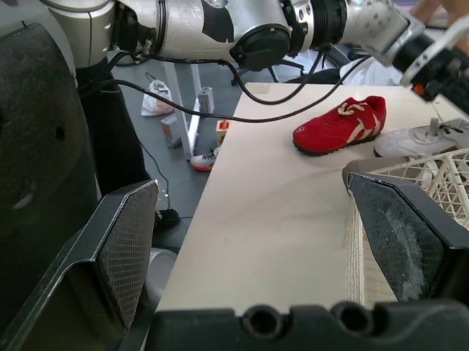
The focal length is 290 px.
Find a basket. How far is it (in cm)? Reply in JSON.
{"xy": [442, 175], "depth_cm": 24.5}
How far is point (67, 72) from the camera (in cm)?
22.2
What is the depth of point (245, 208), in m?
0.394
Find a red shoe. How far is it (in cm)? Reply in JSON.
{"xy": [355, 122], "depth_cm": 45.1}
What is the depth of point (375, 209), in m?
0.085
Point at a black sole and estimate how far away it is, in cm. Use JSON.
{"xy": [302, 150], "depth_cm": 46.8}
